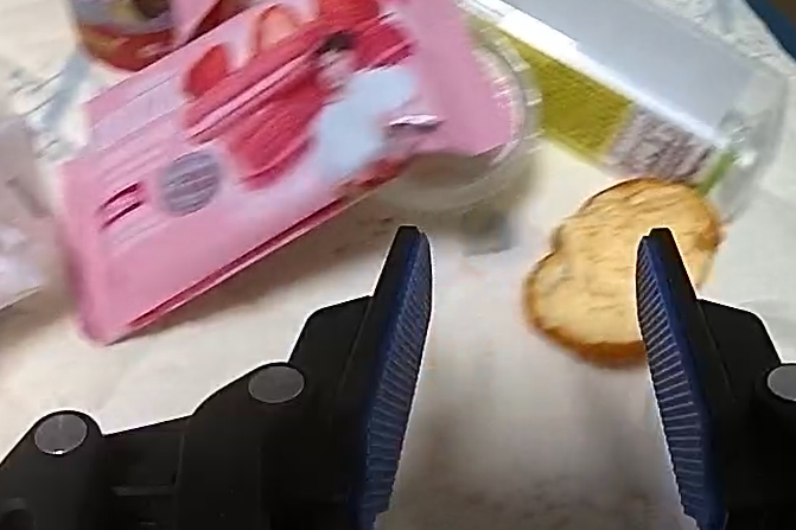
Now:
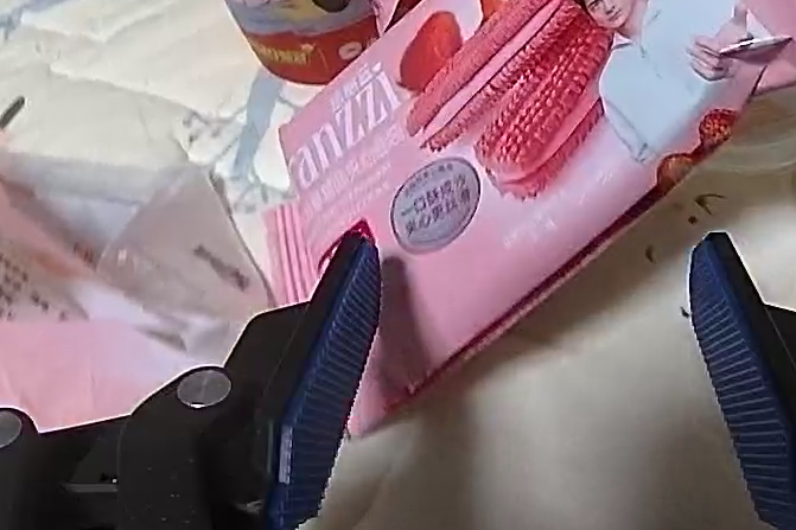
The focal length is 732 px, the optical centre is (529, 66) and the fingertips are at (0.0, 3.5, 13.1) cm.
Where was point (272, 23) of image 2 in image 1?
[98, 16]
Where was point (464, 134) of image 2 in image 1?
[220, 137]
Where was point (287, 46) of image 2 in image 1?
[105, 37]
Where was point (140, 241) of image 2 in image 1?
out of view
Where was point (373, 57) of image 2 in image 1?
[168, 65]
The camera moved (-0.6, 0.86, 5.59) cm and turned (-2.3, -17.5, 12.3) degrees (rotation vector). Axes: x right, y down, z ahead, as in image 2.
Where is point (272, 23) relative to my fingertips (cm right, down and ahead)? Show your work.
In image 1: (98, 16)
Lens distortion: too large to triangulate
Depth ≈ 17.5 cm
Right of the camera ≈ -6.4 cm
Down from the camera ≈ -1.1 cm
Offset = (right, down, depth) - fingertips = (-6.4, -1.1, 17.5) - (0.0, 3.5, 13.1) = (-6.4, -4.6, 4.4) cm
Is that point where the fingertips would close? no
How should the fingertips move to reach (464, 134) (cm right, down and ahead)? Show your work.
In image 1: (220, 137)
Lens distortion: too large to triangulate
Depth ≈ 12.8 cm
Right of the camera = (x - centre x) · depth / focal length = (464 - 529) · 12.8 / 732 = -1.1 cm
Down from the camera = (y - centre y) · depth / focal length = (134 - 66) · 12.8 / 732 = 1.2 cm
Offset = (right, down, depth) - fingertips = (-1.1, 1.2, 12.8) - (0.0, 3.5, 13.1) = (-1.1, -2.3, -0.3) cm
Is that point where the fingertips would close? no
